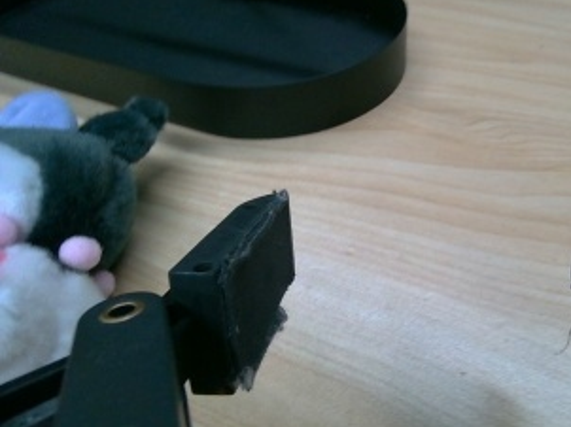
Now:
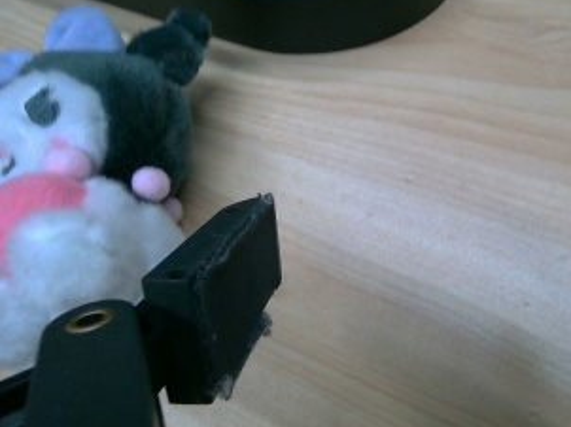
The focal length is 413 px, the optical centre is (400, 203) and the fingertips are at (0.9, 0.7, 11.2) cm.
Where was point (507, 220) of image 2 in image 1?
[444, 289]
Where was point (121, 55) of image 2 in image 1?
[71, 133]
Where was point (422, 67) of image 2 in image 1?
[367, 150]
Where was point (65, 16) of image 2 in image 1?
[21, 99]
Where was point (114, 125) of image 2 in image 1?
[49, 194]
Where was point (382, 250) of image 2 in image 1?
[319, 321]
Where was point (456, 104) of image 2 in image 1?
[398, 183]
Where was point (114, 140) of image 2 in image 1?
[47, 209]
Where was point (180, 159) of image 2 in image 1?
[117, 231]
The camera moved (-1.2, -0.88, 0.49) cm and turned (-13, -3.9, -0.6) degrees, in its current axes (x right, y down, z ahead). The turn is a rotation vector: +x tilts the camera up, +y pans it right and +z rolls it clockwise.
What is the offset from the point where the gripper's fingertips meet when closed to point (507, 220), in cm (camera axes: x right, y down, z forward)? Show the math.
Match in image 1: (444, 289)
Lens distortion: small
Corrected for the turn = (444, 289) rotated by (13, 3.9, 0.6) degrees = (471, 195)
Parallax in x = 471 - 507 = -36 px
Pixels from centre = 471 - 400 = 71 px
Depth = (focal length × move right - pixels from centre × move ahead) / parallax = (413 × (-1.2) - 71 × 0.49) / (-36) = (-495.6 - 34.79) / (-36) = -530.39 / (-36) = 14.7 cm
Right of the camera = (x - centre x) × depth / focal length = (507 - 400) × 14.7 / 413 = 3.8 cm
Down from the camera = (y - centre y) × depth / focal length = (220 - 203) × 14.7 / 413 = 0.6 cm
From the fingertips = (right, down, depth) - fingertips = (3.8, 0.6, 14.7) - (0.9, 0.7, 11.2) = (2.9, -0.1, 3.5) cm
If I closed now, would that point be between the fingertips? no
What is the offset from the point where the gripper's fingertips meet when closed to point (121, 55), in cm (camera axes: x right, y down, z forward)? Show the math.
Match in image 1: (71, 133)
Lens distortion: small
Corrected for the turn = (71, 133) rotated by (13, 3.9, 0.6) degrees = (96, 34)
Parallax in x = 96 - 121 = -25 px
Pixels from centre = 96 - 400 = -304 px
Depth = (focal length × move right - pixels from centre × move ahead) / parallax = (413 × (-1.2) - (-304) × 0.49) / (-25) = (-495.6 - (-148.96)) / (-25) = -346.64 / (-25) = 13.9 cm
Right of the camera = (x - centre x) × depth / focal length = (121 - 400) × 13.9 / 413 = -9.4 cm
Down from the camera = (y - centre y) × depth / focal length = (55 - 203) × 13.9 / 413 = -5.0 cm
From the fingertips = (right, down, depth) - fingertips = (-9.4, -5.0, 13.9) - (0.9, 0.7, 11.2) = (-10.3, -5.7, 2.7) cm
If I closed now, would that point be between the fingertips? no
